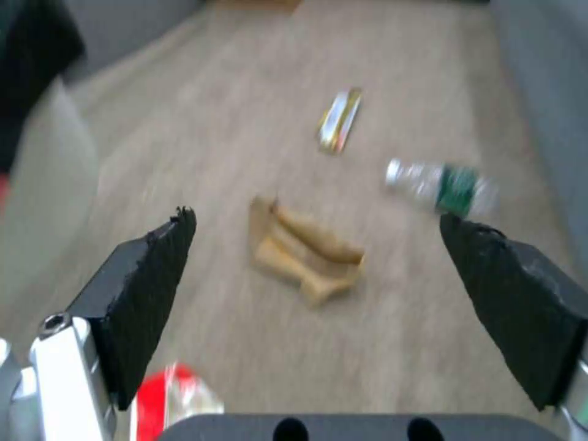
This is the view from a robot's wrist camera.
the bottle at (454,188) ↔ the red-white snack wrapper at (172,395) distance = 48.0 cm
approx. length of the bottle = 21.3 cm
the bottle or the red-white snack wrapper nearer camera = the red-white snack wrapper
